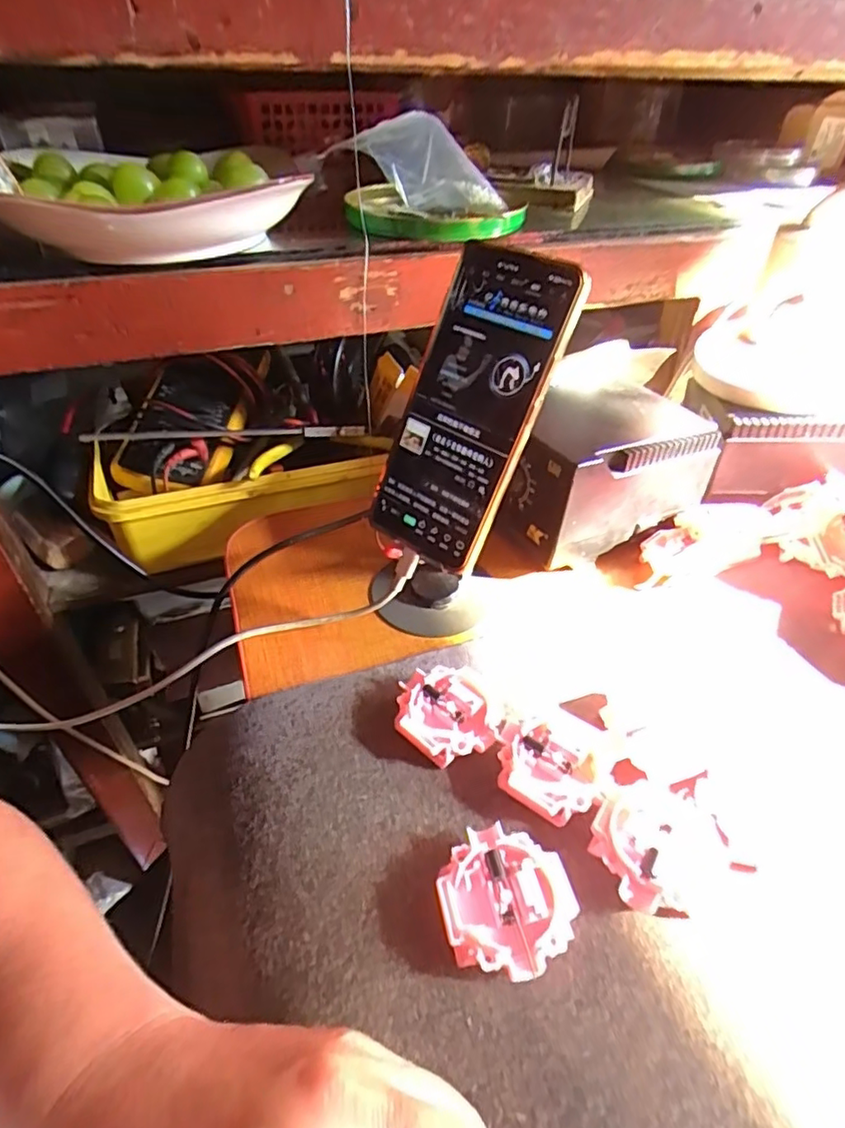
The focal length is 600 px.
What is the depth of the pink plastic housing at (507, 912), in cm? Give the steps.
Edges: (511, 831), (512, 982)
True size across the line of sight ≈ 6.2 cm
Size in the image = √((512 − 511)² + (982 − 831)²) = 151 px
Distance = focal length × true size / size in the image = 600 × 6.2 / 151 = 24.6 cm
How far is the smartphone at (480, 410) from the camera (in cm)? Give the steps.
Edges: (537, 253), (423, 565)
True size across the line of sight ≈ 18.2 cm
Size in the image = √((537 − 423)² + (565 − 253)²) = 332 px
Distance = focal length × true size / size in the image = 600 × 18.2 / 332 = 32.9 cm
